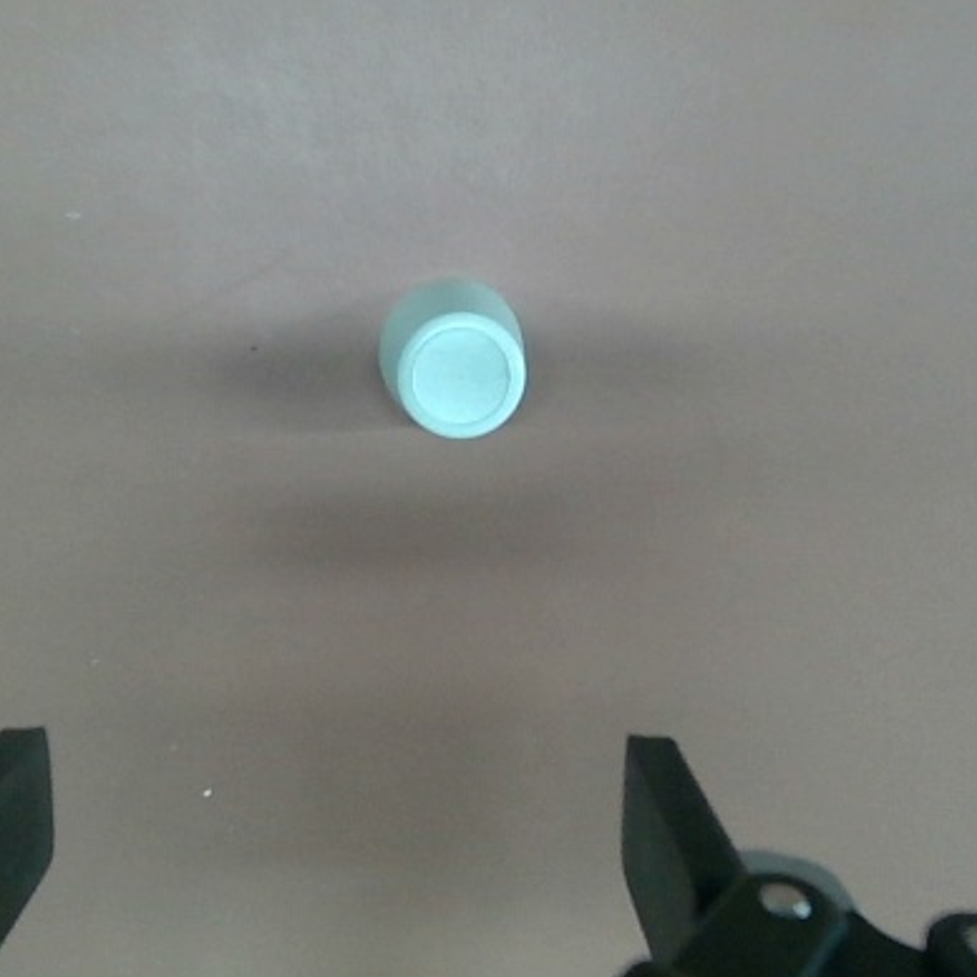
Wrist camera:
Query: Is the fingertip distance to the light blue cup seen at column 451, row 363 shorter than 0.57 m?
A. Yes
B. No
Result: A
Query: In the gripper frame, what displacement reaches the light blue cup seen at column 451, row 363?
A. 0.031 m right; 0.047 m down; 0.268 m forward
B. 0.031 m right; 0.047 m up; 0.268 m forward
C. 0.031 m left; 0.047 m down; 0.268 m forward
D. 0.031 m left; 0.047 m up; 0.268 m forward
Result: B
